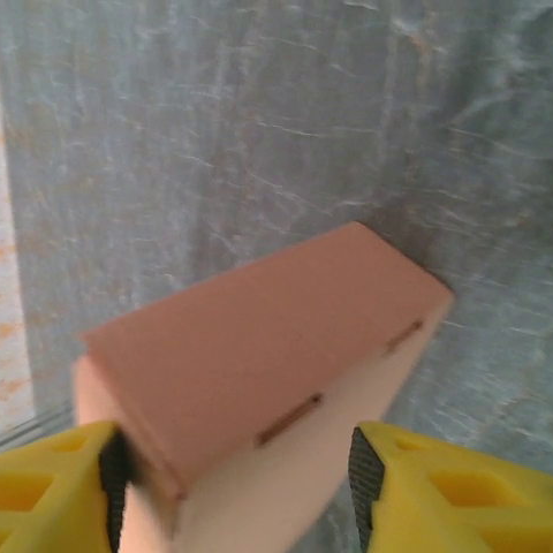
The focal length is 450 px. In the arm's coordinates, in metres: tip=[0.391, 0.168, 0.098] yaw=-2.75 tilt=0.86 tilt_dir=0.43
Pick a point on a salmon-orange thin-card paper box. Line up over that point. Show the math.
Salmon-orange thin-card paper box: at (237, 383)
Where the gripper would land: (242, 442)
Gap right in the image ≈ -0.005 m
Gap up in the image ≈ 0.011 m
Image right, in the arm's axes = (cos(yaw), sin(yaw)) = (cos(-2.75), sin(-2.75)) = (-0.924, -0.382)
Image up, in the arm's axes = (-sin(yaw), cos(yaw)) = (0.382, -0.924)
Move = gap right × image right + gap up × image up = -0.005 × (-0.924, -0.382) + 0.011 × (0.382, -0.924) = (0.009, -0.008) m
New position = tip + move = (0.391, 0.168) + (0.009, -0.008) = (0.400, 0.160) m
Length of the move = √(0.009² + (-0.008)²) = 0.012 m
Lined up before moving (within 0.02 m)? 0.012 < 0.02, so yes
